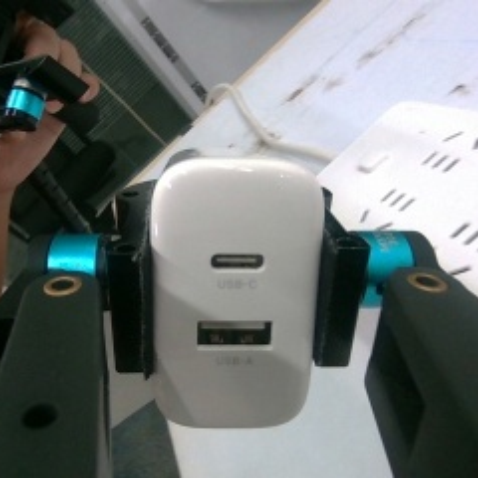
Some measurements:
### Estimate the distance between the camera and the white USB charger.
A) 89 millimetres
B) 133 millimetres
A) 89 millimetres

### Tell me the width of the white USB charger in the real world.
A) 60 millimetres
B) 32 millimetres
B) 32 millimetres

